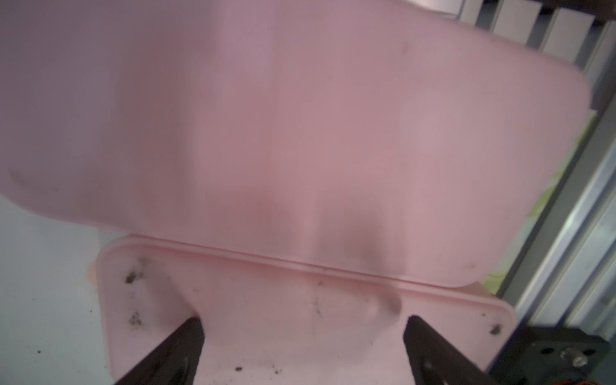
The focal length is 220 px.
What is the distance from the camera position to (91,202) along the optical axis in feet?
0.239

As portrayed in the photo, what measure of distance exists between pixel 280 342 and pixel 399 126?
0.319ft

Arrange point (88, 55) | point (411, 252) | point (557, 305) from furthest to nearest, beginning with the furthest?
point (557, 305) → point (411, 252) → point (88, 55)

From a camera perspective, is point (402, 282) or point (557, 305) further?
point (557, 305)

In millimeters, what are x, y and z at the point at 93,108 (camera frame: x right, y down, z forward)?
(-63, -26, 65)

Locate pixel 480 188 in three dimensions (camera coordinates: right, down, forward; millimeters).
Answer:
(68, -4, 82)

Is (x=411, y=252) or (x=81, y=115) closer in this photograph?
(x=81, y=115)

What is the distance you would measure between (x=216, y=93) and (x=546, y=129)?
113mm

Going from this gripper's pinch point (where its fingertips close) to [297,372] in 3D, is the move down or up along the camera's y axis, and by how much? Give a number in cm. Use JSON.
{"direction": "down", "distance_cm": 2.9}

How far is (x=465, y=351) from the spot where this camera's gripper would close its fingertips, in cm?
8.9

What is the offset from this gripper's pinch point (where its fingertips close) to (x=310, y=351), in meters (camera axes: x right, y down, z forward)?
(0.003, 0.016, 0.007)

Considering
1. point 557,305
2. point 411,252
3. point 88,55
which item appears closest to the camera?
point 88,55

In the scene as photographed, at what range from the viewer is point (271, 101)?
0.224 ft

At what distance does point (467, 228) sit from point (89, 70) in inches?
5.34

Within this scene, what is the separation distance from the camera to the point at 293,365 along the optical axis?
4.13 inches

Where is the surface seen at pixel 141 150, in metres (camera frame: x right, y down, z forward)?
(-0.053, -0.015, 0.070)

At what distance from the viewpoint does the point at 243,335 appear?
0.095 meters

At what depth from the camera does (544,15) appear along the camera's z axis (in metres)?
0.095

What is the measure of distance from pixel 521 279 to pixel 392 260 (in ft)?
0.386

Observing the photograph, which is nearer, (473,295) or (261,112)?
(261,112)

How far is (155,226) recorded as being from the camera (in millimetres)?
76

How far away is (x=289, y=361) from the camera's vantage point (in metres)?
0.103

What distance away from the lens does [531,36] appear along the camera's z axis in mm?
99

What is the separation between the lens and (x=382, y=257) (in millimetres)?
86

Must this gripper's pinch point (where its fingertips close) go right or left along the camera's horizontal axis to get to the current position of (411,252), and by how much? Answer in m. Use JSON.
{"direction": "right", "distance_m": 0.043}

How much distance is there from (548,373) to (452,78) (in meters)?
0.223
